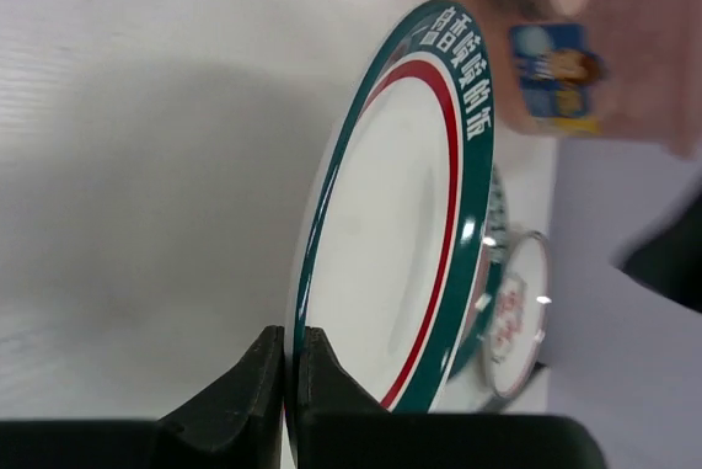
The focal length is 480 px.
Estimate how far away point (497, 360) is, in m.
0.562
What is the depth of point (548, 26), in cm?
32.0
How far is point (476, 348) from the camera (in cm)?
46.7
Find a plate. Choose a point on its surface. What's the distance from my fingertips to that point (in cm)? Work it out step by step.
Where the fingertips would meet: pixel (293, 337), depth ≈ 14.9 cm
Plate: pixel (514, 339), depth ≈ 60.1 cm
Forward = object depth - fingertip depth = 60.1 - 14.9 = 45.2 cm
Right of the fingertips ≈ 26.0 cm
Down from the fingertips ≈ 5.2 cm
Total distance = √(forward² + right² + down²) = √(45.2² + 26.0² + 5.2²) = 52.4 cm
